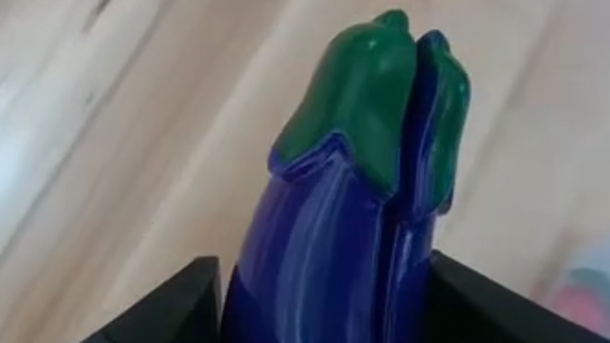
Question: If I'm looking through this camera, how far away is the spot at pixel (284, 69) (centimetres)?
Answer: ~20.2 centimetres

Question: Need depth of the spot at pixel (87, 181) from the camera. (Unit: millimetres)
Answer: ~180 millimetres

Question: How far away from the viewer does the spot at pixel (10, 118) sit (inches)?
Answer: ~6.9 inches

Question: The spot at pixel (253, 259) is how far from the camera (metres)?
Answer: ~0.090 metres

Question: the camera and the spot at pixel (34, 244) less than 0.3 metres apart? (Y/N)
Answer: Y

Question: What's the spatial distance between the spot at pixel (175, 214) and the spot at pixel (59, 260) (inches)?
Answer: ~1.5 inches

